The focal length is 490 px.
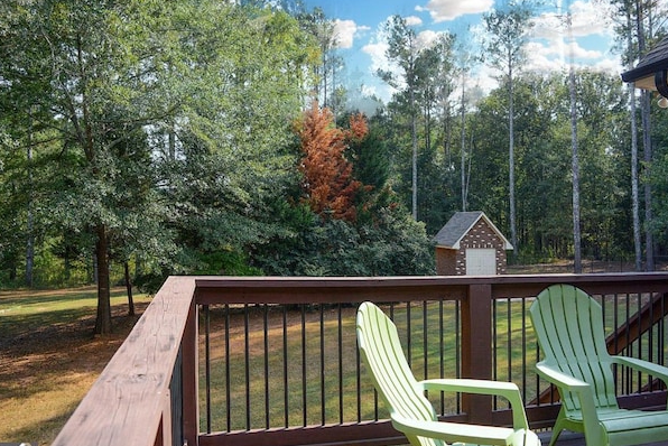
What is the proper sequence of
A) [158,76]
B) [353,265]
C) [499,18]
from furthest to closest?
[499,18] > [353,265] > [158,76]

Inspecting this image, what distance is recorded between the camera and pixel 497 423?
97.8 inches

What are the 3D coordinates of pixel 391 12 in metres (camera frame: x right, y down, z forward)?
(2.36, -8.59, 20.30)

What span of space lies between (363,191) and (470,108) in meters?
10.7

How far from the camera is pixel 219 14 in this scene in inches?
412

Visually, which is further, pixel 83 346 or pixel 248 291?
pixel 83 346

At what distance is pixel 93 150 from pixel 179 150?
1512 millimetres

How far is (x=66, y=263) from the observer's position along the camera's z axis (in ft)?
47.8

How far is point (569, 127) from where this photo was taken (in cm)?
2040

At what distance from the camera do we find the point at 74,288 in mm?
16667

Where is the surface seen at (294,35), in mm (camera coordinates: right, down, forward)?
(-1293, -6090, 16044)

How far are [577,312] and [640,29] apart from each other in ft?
54.0

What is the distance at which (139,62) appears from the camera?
8.44m

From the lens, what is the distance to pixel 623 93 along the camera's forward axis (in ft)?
66.7

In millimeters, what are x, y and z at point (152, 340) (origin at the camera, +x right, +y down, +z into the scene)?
(-426, 276, 1152)

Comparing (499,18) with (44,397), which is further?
(499,18)

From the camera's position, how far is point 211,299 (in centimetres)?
226

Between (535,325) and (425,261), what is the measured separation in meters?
11.3

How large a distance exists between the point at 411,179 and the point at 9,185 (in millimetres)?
16284

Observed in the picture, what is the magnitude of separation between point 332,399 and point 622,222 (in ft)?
59.0

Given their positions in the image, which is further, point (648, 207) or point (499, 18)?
point (499, 18)

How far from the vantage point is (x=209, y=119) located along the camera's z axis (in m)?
9.04

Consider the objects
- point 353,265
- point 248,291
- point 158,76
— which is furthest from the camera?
point 353,265
